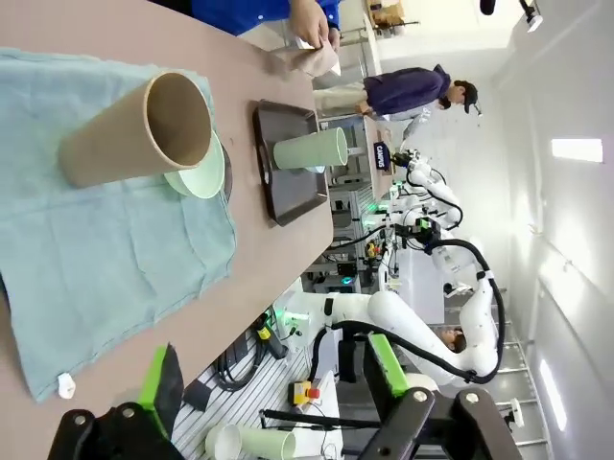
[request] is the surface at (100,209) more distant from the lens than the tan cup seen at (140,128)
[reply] Yep.
